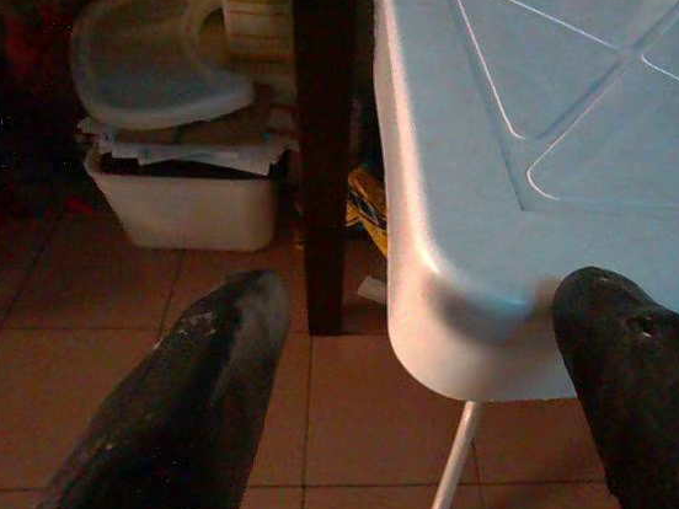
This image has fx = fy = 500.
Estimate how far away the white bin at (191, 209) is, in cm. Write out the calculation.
Real span ~ 29.4 cm
Edges: (105, 194), (275, 225)
Apparent span = sqrt((275 - 105)**2 + (225 - 194)**2) = 173 px
Distance from the camera = focal length * real span / apparent span = 500 * 29.4 / 173 = 85.0 cm
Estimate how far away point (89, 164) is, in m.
0.825
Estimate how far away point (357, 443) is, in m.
0.781
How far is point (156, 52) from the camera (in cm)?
90.1
